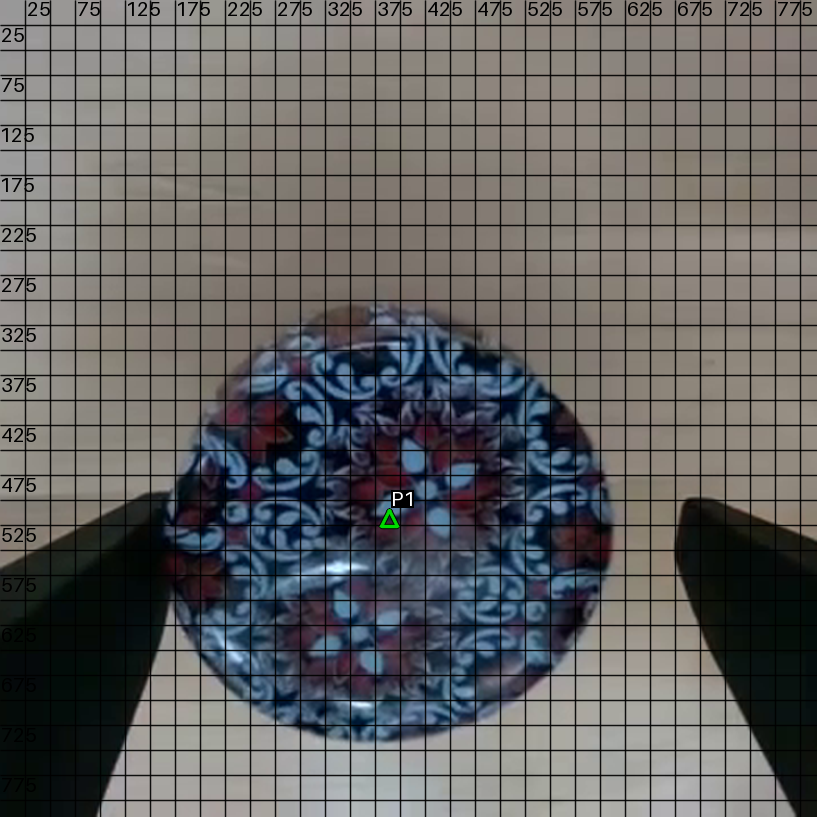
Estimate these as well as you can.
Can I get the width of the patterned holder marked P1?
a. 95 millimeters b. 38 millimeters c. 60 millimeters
c
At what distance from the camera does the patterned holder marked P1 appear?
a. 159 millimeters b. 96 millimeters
b
